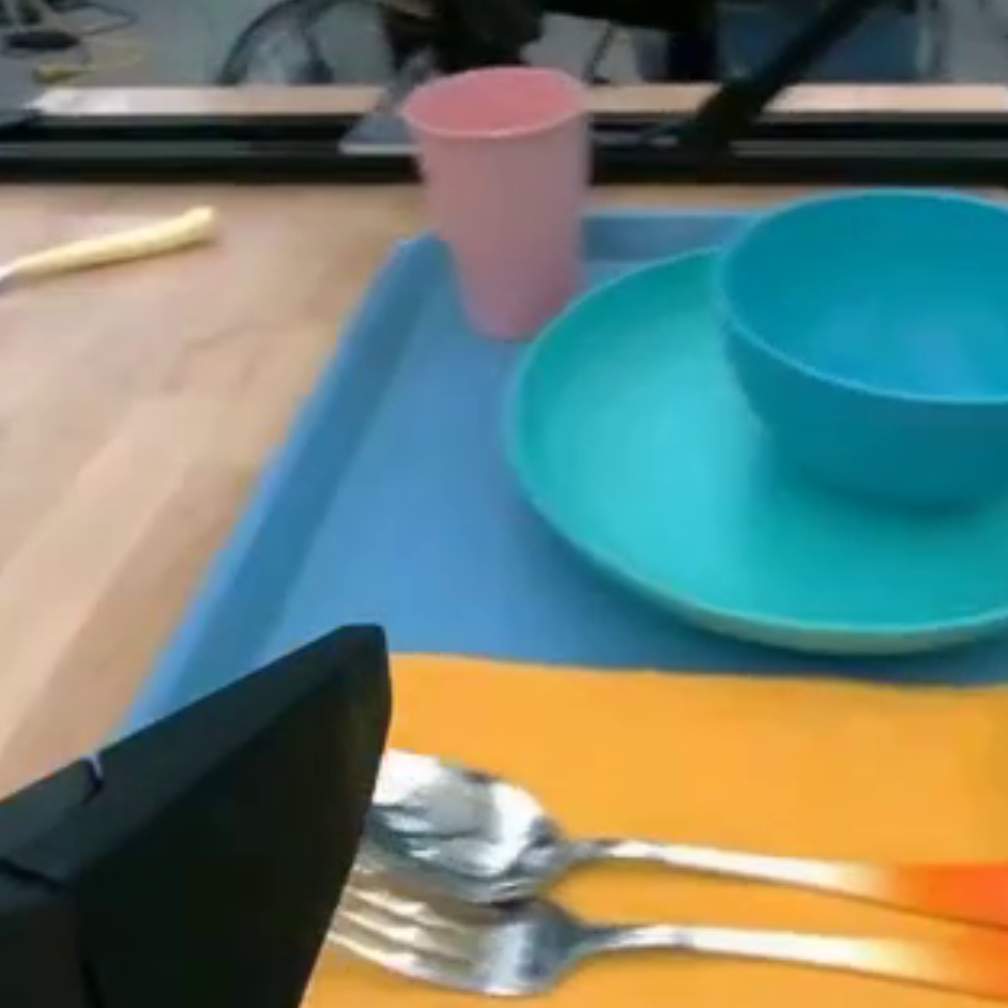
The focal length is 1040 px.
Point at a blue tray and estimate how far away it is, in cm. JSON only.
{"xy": [312, 524], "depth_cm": 40.6}
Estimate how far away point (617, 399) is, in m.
0.451
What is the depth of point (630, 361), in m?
0.467
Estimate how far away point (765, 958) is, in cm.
26.2
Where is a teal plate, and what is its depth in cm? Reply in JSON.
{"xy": [646, 508], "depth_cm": 40.5}
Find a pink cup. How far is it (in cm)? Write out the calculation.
Pixel: (499, 187)
Opposite edges: (433, 221), (588, 181)
Size in the image = √((588 - 433)² + (221 - 181)²) = 160 px
Actual size ≈ 7.3 cm
Distance = focal length × actual size / size in the image = 1040 × 7.3 / 160 = 47.5 cm
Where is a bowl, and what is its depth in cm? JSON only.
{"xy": [922, 332], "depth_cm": 43.1}
